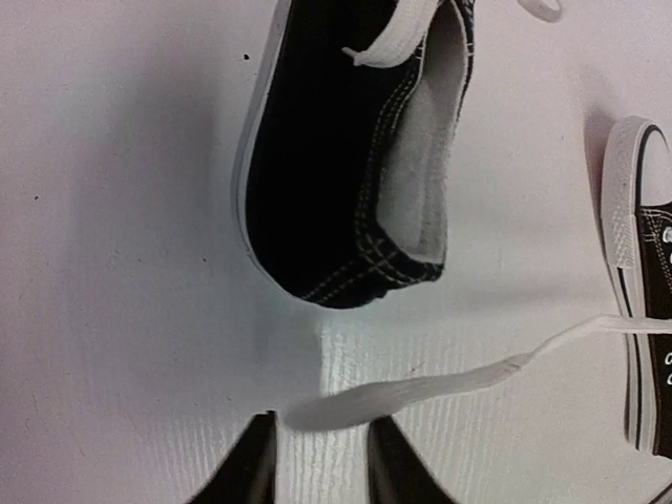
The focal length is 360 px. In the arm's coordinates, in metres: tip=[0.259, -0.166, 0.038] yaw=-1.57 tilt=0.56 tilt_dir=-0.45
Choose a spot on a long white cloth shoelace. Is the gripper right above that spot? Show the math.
Long white cloth shoelace: pixel (360, 404)
Where the gripper would land: (300, 383)
Offset right in the image ≈ 0.025 m
Offset up in the image ≈ -0.012 m
Image right, in the arm's axes = (cos(yaw), sin(yaw)) = (cos(-1.57), sin(-1.57)) = (0.001, -1.000)
Image up, in the arm's axes = (-sin(yaw), cos(yaw)) = (1.000, 0.001)
Move = offset right · image right + offset up · image up = 0.025 · (0.001, -1.000) + (-0.012) · (1.000, 0.001) = (-0.012, -0.025) m
Goal = tip + move = (0.259, -0.166) + (-0.012, -0.025) = (0.247, -0.191) m
Distance to move = √((-0.012)² + (-0.025)²) = 0.028 m
Lined up (within 0.02 m)? 0.028 ≥ 0.02, so no
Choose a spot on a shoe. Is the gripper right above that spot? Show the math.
Shoe: pixel (376, 170)
Where the gripper would land: (300, 383)
Offset right in the image ≈ 0.009 m
Offset up in the image ≈ 0.069 m
Image right, in the arm's axes = (cos(yaw), sin(yaw)) = (cos(-1.57), sin(-1.57)) = (0.001, -1.000)
Image up, in the arm's axes = (-sin(yaw), cos(yaw)) = (1.000, 0.001)
Move = offset right · image right + offset up · image up = 0.009 · (0.001, -1.000) + 0.069 · (1.000, 0.001) = (0.069, -0.009) m
Goal = tip + move = (0.259, -0.166) + (0.069, -0.009) = (0.328, -0.175) m
Distance to move = √(0.069² + (-0.009)²) = 0.070 m
Lined up (within 0.02 m)? 0.070 ≥ 0.02, so no
